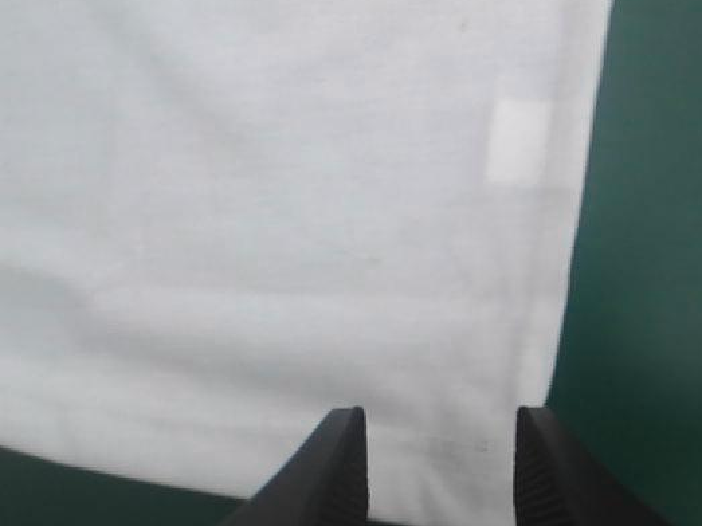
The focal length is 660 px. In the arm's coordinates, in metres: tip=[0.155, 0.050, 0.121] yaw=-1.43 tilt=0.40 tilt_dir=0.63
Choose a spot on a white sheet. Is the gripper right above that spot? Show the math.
White sheet: at (287, 205)
Going straight down, the gripper lands at: (464, 413)
Gap right in the picture ~ -0.045 m
Gap up in the picture ~ 0.050 m
Picture right, in the arm's axes = (cos(yaw), sin(yaw)) = (cos(-1.43), sin(-1.43)) = (0.140, -0.990)
Picture up, in the arm's axes = (-sin(yaw), cos(yaw)) = (0.990, 0.140)
Move = gap right * picture right + gap up * picture up = -0.045 * (0.140, -0.990) + 0.050 * (0.990, 0.140) = (0.043, 0.052) m
Target = tip + move = (0.155, 0.050) + (0.043, 0.052) = (0.198, 0.102) m
Distance to move = sqrt(0.043**2 + 0.052**2) = 0.067 m
Lined up (within 0.02 m)? 0.067 >= 0.02, so no
